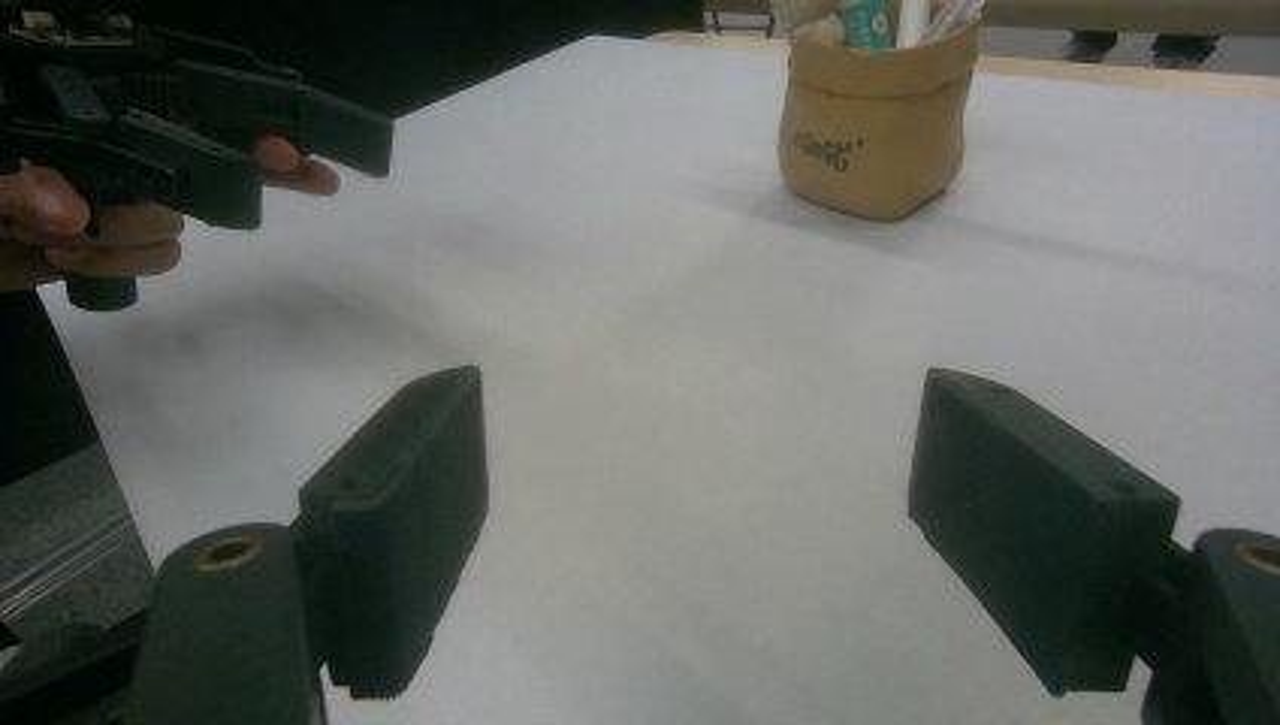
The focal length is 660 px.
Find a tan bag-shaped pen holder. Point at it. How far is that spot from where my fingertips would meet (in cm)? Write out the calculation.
Where the fingertips would meet: pixel (690, 413), depth ≈ 11.2 cm
Tan bag-shaped pen holder: pixel (873, 113), depth ≈ 27.1 cm
Ahead = object depth - fingertip depth = 27.1 - 11.2 = 15.9 cm
Right of the fingertips ≈ 8.9 cm
Down from the fingertips ≈ -11.3 cm
Distance = √(ahead² + right² + down²) = √(15.9² + 8.9² + (-11.3)²) = 21.4 cm
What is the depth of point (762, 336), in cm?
25.6
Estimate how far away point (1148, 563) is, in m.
0.06
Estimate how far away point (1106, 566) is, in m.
0.06
